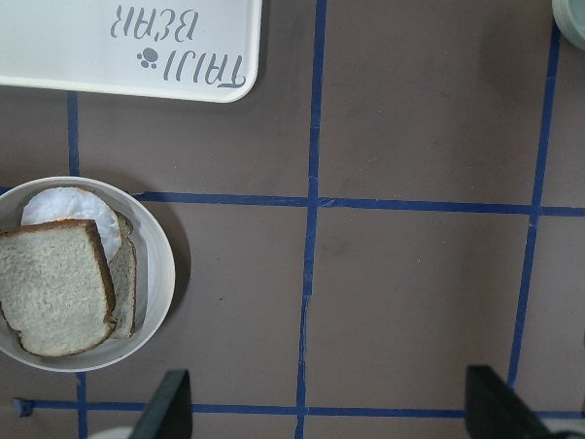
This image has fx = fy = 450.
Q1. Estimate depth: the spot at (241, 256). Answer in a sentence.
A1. The range from the camera to the spot at (241, 256) is 0.480 meters.

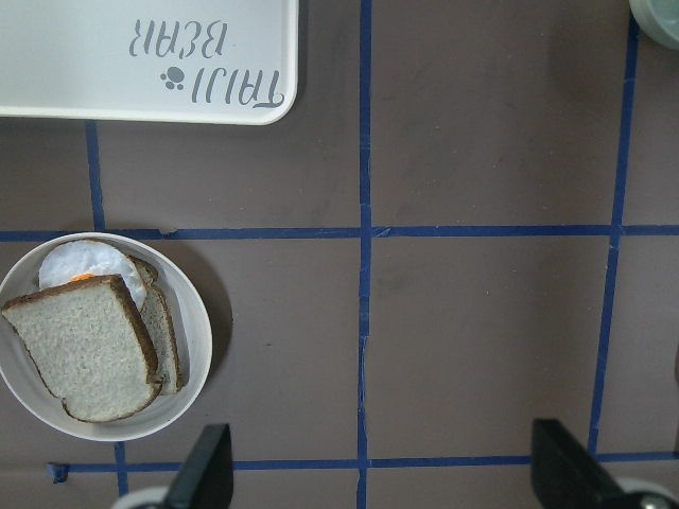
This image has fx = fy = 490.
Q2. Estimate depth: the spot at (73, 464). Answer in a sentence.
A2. The range from the camera to the spot at (73, 464) is 0.499 meters.

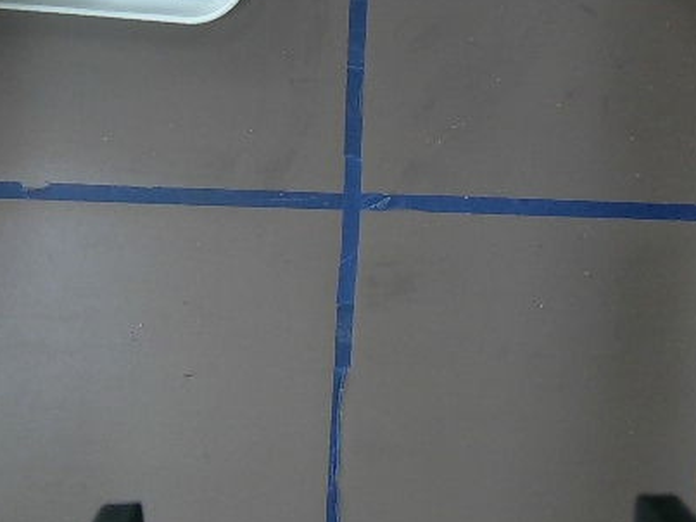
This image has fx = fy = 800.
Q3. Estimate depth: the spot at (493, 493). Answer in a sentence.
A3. The range from the camera to the spot at (493, 493) is 0.512 meters.

